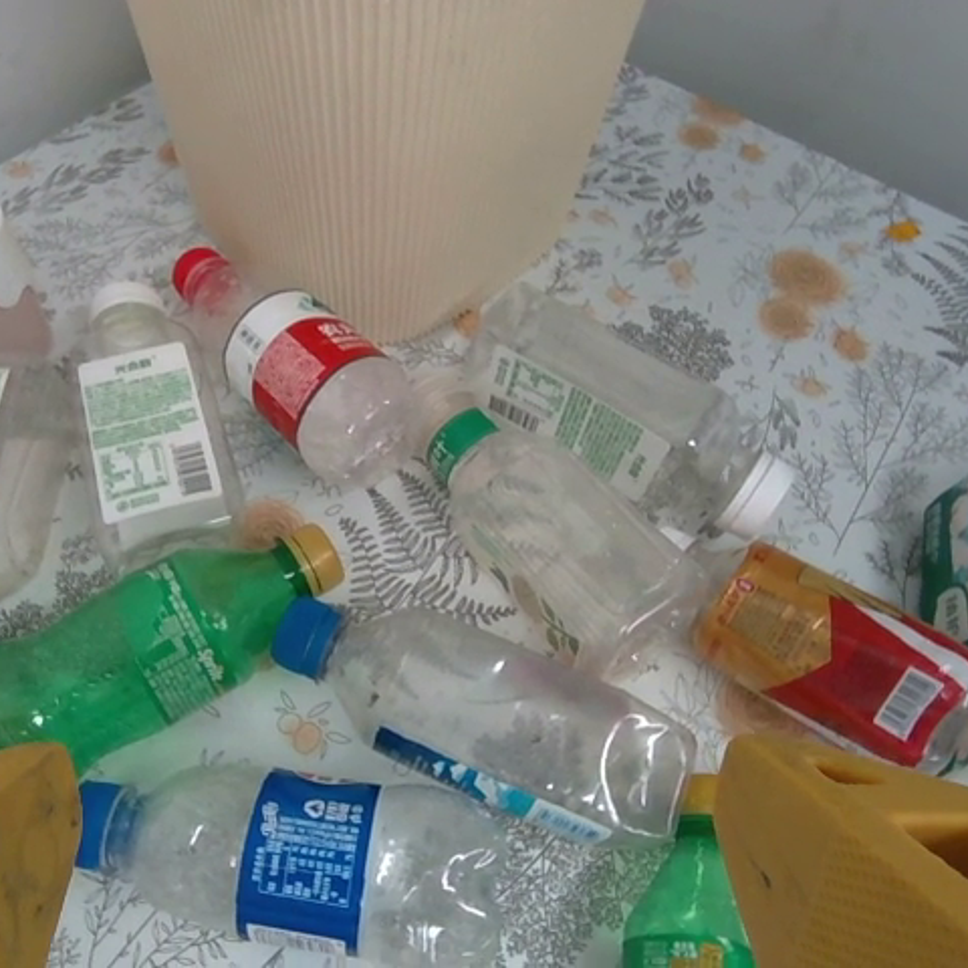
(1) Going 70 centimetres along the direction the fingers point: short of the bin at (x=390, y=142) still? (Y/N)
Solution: N.
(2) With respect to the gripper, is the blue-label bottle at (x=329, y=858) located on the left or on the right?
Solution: Compared with the jaws, the blue-label bottle at (x=329, y=858) is off to the left.
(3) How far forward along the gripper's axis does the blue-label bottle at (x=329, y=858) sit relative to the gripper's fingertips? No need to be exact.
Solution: In the gripper's forward direction, the gap from the tips to the blue-label bottle at (x=329, y=858) measures 0.11 metres.
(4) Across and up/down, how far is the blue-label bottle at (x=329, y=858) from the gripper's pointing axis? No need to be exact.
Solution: The alignment correction needed for the blue-label bottle at (x=329, y=858) in the tool frame is 0.02 metres to the left and 0.15 metres down.
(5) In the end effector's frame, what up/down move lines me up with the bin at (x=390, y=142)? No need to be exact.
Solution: The up/down move of the end effector in its own frame that lines it up with the bin at (x=390, y=142) is 0.06 metres up.
